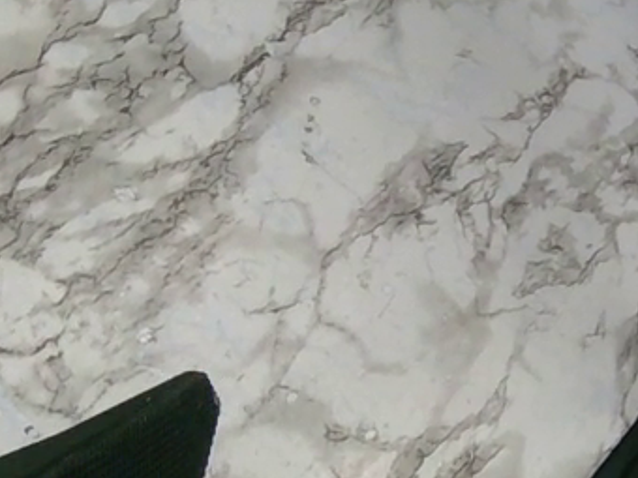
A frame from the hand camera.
[request] Tell me the distance from the camera to the point at (12,205).
A: 38.5 cm
B: 66.9 cm
[reply] A: 38.5 cm
[request] which is deeper the point at (342,156) or the point at (2,278)
A: the point at (2,278)
B: the point at (342,156)
[reply] B: the point at (342,156)
[request] Along the viewing direction, how far away is the point at (477,4)?
A: 28.4 cm
B: 55.5 cm
C: 14.6 cm
D: 7.5 cm
[reply] B: 55.5 cm
[request] Judging from the image, how far is the point at (413,220) from the point at (342,156)?
A: 3.7 cm
B: 7.8 cm
C: 5.4 cm
D: 2.6 cm
[reply] C: 5.4 cm
